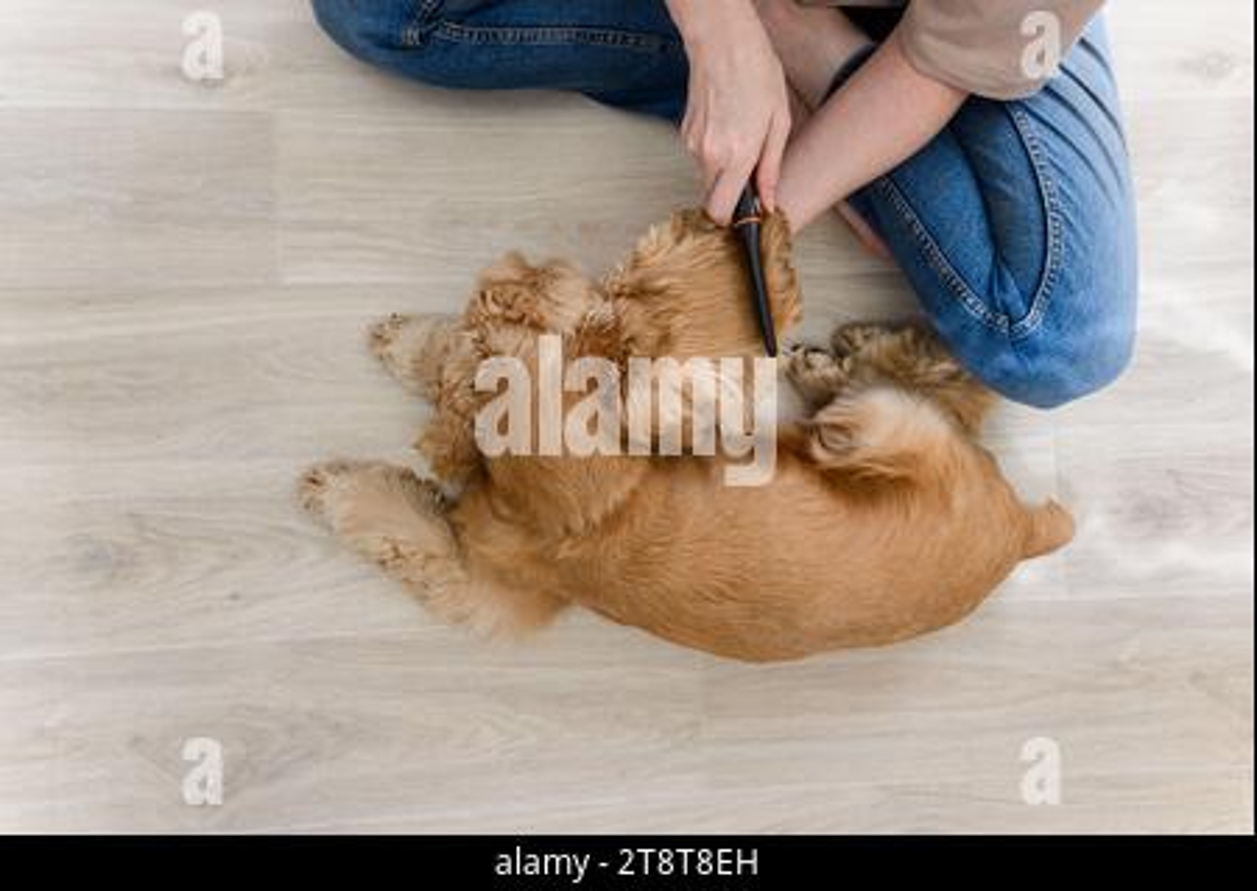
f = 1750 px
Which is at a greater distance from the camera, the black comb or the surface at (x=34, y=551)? The surface at (x=34, y=551).
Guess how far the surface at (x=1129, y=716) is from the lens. 5.8ft.
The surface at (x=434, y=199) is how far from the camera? 5.4ft.
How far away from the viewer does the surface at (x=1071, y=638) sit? 5.7ft.
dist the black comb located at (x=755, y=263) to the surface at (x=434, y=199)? 1.4ft.
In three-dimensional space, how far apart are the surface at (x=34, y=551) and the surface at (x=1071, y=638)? 3.3ft.
